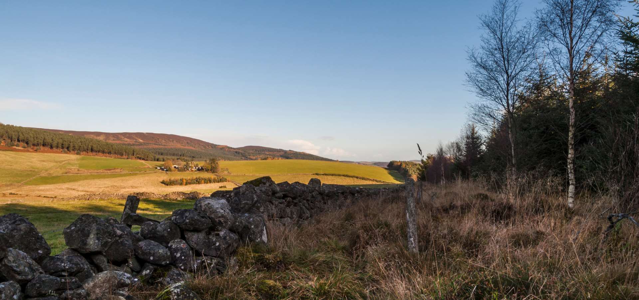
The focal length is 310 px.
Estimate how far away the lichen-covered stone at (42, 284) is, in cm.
248.8
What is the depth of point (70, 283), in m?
2.62
